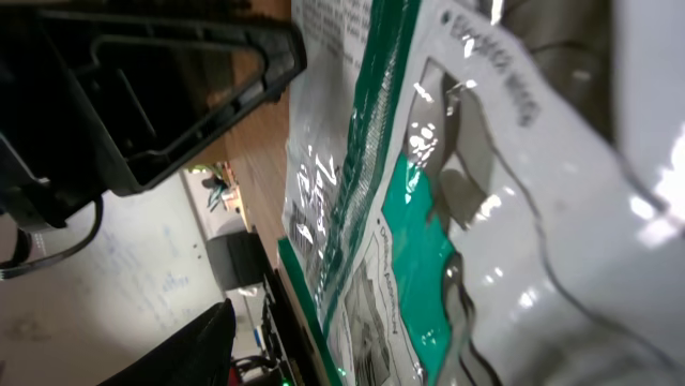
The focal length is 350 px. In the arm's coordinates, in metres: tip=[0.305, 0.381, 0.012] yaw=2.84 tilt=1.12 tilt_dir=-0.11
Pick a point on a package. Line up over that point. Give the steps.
Package: pixel (457, 253)
Going straight down, the gripper lands at: (421, 285)
Error right in the image ≈ 0.011 m
Error up in the image ≈ 0.023 m
Image right, in the arm's axes = (cos(yaw), sin(yaw)) = (cos(2.84), sin(2.84)) = (-0.955, 0.297)
Image up, in the arm's axes = (-sin(yaw), cos(yaw)) = (-0.297, -0.955)
Move = error right × image right + error up × image up = 0.011 × (-0.955, 0.297) + 0.023 × (-0.297, -0.955) = (-0.017, -0.019) m
Target = tip + move = (0.305, 0.381) + (-0.017, -0.019) = (0.288, 0.362) m
Length of the move = √((-0.017)² + (-0.019)²) = 0.025 m
Lined up before moving (within 0.02 m)? 0.025 ≥ 0.02, so no
